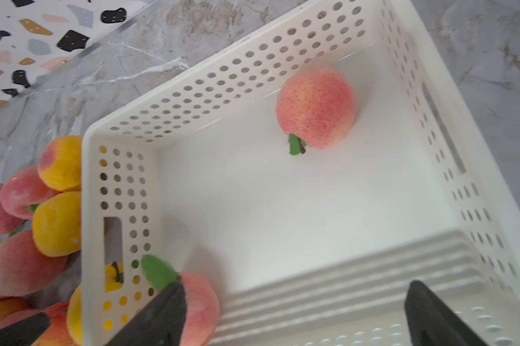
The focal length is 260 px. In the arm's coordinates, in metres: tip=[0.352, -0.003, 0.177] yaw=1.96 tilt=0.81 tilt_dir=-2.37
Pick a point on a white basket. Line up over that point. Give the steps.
White basket: pixel (310, 234)
Going straight down, the gripper lands at: (360, 255)
Gap right in the picture: about -0.047 m
Gap up in the picture: about 0.016 m
Picture right, in the arm's axes = (cos(yaw), sin(yaw)) = (cos(1.96), sin(1.96)) = (-0.379, 0.925)
Picture up, in the arm's axes = (-sin(yaw), cos(yaw)) = (-0.925, -0.379)
Move = gap right * picture right + gap up * picture up = -0.047 * (-0.379, 0.925) + 0.016 * (-0.925, -0.379) = (0.003, -0.050) m
New position = tip + move = (0.352, -0.003) + (0.003, -0.050) = (0.355, -0.053) m
Distance to move = sqrt(0.003^2 + (-0.050)^2) = 0.050 m
Lined up already (within 0.02 m)? 0.050 >= 0.02, so no
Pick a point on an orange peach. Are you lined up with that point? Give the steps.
Orange peach: pixel (59, 166)
Going straight down, the gripper lands at: (360, 255)
Gap right in the picture: about -0.354 m
Gap up in the picture: about 0.087 m
Picture right, in the arm's axes = (cos(yaw), sin(yaw)) = (cos(1.96), sin(1.96)) = (-0.379, 0.925)
Picture up, in the arm's axes = (-sin(yaw), cos(yaw)) = (-0.925, -0.379)
Move = gap right * picture right + gap up * picture up = -0.354 * (-0.379, 0.925) + 0.087 * (-0.925, -0.379) = (0.054, -0.360) m
New position = tip + move = (0.352, -0.003) + (0.054, -0.360) = (0.406, -0.363) m
Distance to move = sqrt(0.054^2 + (-0.360)^2) = 0.364 m
Lined up (within 0.02 m)? 0.364 >= 0.02, so no
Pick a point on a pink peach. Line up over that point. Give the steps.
Pink peach: pixel (315, 107)
Going straight down, the gripper lands at: (360, 255)
Gap right in the picture: about -0.019 m
Gap up in the picture: about 0.111 m
Picture right, in the arm's axes = (cos(yaw), sin(yaw)) = (cos(1.96), sin(1.96)) = (-0.379, 0.925)
Picture up, in the arm's axes = (-sin(yaw), cos(yaw)) = (-0.925, -0.379)
Move = gap right * picture right + gap up * picture up = -0.019 * (-0.379, 0.925) + 0.111 * (-0.925, -0.379) = (-0.095, -0.060) m
New position = tip + move = (0.352, -0.003) + (-0.095, -0.060) = (0.257, -0.063) m
Distance to move = sqrt((-0.095)^2 + (-0.060)^2) = 0.112 m
Lined up already (within 0.02 m)? 0.112 >= 0.02, so no
